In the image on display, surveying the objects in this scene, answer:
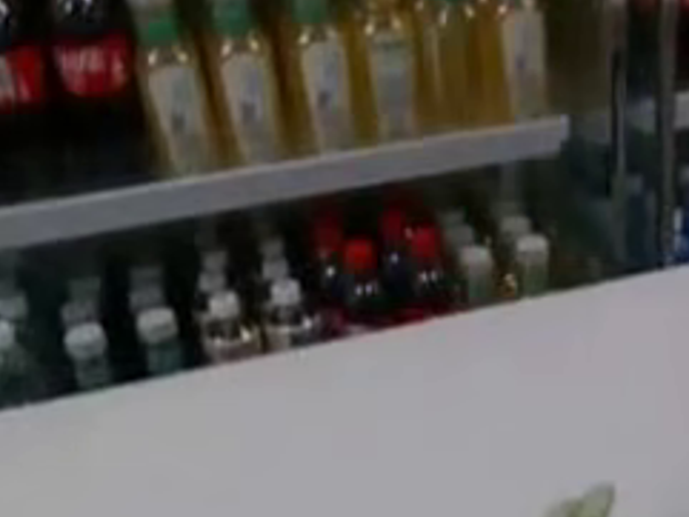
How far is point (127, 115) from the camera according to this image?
0.98 metres

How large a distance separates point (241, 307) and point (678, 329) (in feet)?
2.21

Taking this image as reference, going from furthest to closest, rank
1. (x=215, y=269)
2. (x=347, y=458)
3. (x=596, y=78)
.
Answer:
(x=215, y=269)
(x=596, y=78)
(x=347, y=458)

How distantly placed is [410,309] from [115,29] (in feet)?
1.35

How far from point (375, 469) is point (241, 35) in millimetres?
656

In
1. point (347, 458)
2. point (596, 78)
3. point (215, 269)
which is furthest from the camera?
point (215, 269)

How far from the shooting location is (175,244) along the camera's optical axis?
122.0cm

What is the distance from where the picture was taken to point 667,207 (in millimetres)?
983

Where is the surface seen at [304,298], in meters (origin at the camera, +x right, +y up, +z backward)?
(-0.041, -0.047, -1.097)

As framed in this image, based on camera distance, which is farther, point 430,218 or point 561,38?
point 430,218

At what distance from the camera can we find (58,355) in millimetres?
1083

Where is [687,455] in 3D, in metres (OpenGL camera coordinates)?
(0.145, -0.083, -0.379)

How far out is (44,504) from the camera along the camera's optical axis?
1.370 ft

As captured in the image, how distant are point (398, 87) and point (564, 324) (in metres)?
0.56

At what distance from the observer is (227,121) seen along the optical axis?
99.6 centimetres

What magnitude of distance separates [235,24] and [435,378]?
60.1 cm

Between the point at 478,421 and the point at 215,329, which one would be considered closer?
the point at 478,421

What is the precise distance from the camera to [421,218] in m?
1.18

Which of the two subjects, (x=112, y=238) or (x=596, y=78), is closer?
(x=596, y=78)

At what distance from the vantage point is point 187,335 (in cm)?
113.0

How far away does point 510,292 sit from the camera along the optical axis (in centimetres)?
111.1

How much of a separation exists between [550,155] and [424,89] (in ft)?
0.69

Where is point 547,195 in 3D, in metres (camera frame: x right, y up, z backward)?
(0.253, 0.078, -1.156)
